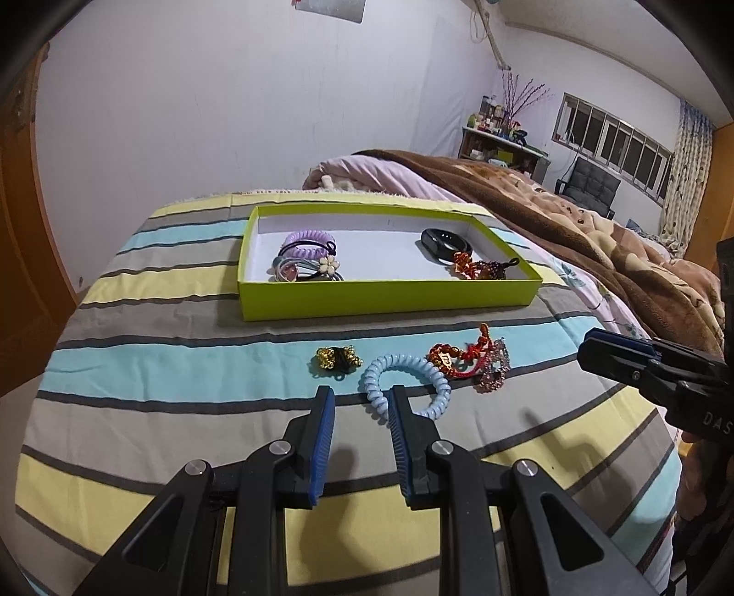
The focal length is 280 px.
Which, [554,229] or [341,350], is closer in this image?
[341,350]

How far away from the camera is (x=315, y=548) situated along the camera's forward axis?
0.321 feet

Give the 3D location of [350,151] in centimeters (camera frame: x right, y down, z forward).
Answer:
(-7.6, -96.4, 139.7)

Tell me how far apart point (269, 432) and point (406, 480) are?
94mm

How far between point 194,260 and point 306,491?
0.26m

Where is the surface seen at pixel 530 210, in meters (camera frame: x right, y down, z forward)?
(0.453, -0.300, 0.628)

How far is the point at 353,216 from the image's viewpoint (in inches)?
12.34

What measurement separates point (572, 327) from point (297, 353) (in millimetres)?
281

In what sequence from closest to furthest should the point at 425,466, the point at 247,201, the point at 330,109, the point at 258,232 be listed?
the point at 425,466 < the point at 258,232 < the point at 247,201 < the point at 330,109

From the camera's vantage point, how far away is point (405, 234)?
335 millimetres

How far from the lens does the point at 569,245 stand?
23.48 inches

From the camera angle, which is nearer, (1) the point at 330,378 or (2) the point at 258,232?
(1) the point at 330,378

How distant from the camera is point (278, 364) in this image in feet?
0.57

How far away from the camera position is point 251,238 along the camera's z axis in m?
0.25

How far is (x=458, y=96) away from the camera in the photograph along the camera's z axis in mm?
1626

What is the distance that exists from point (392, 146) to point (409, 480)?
1919mm

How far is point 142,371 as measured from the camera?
14.5 centimetres

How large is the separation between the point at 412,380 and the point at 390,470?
63 mm

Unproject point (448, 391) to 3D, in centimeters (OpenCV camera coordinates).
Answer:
(5.4, 4.5, 17.0)

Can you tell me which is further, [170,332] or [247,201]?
[247,201]

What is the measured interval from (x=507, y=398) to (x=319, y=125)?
4.831 ft

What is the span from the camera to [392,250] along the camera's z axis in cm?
29.8

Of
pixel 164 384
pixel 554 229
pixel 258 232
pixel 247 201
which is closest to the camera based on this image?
pixel 164 384
